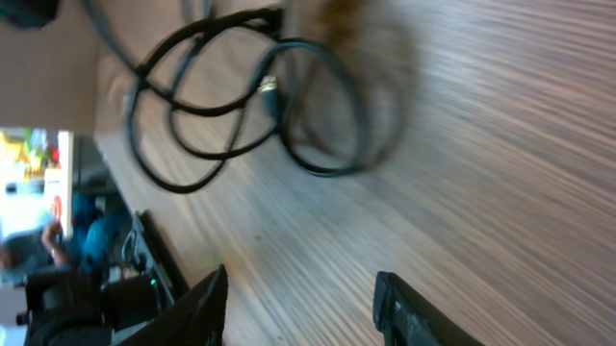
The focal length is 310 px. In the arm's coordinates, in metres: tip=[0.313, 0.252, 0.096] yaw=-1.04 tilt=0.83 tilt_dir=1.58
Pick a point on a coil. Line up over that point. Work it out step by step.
Coil: pixel (261, 96)
Going straight down, the gripper lands at: (438, 228)
Offset right in the picture ≈ -0.159 m
Offset up in the picture ≈ 0.092 m
Picture right, in the arm's axes = (cos(yaw), sin(yaw)) = (cos(-1.04), sin(-1.04)) = (0.506, -0.862)
Picture up, in the arm's axes = (-sin(yaw), cos(yaw)) = (0.862, 0.506)
Move = offset right × picture right + offset up × picture up = -0.159 × (0.506, -0.862) + 0.092 × (0.862, 0.506) = (-0.001, 0.184) m
Target = tip + move = (0.313, 0.252) + (-0.001, 0.184) = (0.312, 0.436) m
Distance to move = √((-0.001)² + 0.184²) = 0.184 m
Lined up before moving (within 0.02 m)? 0.184 ≥ 0.02, so no
